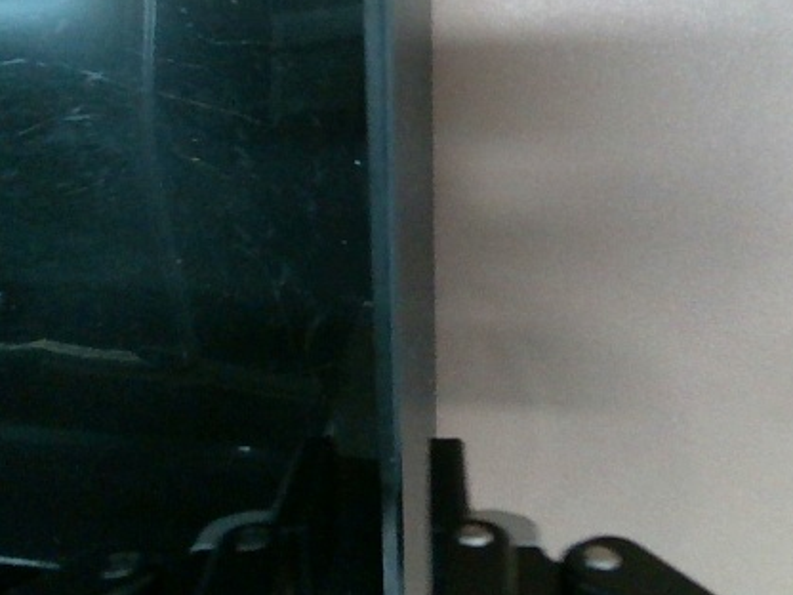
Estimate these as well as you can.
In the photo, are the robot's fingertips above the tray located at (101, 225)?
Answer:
no
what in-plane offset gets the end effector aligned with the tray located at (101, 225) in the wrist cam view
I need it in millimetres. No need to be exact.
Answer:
left 92 millimetres, up 46 millimetres
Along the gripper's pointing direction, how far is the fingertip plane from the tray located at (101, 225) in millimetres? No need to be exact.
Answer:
approximately 76 millimetres
